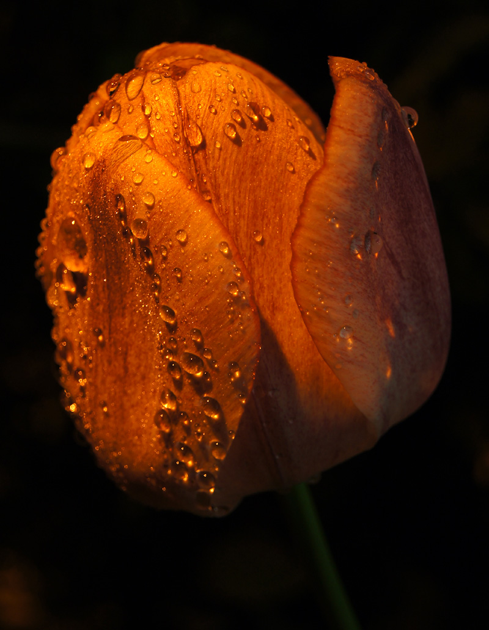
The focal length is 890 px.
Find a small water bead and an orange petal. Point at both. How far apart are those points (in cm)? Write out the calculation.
Small water bead: pixel (73, 245), depth ≈ 11.2 cm
Orange petal: pixel (146, 317), depth ≈ 10.5 cm
Difference in the image plane ≈ 1.3 cm
Depth difference = 11.2 - 10.5 = 0.7 cm
Straight-line distance = √(difference in the image plane² + depth difference²) = √(1.3² + 0.7²) = 1.5 cm
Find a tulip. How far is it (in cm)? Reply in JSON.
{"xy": [239, 277], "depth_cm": 10.1}
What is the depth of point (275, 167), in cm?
10.8
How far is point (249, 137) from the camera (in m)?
0.107
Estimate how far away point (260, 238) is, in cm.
10.5
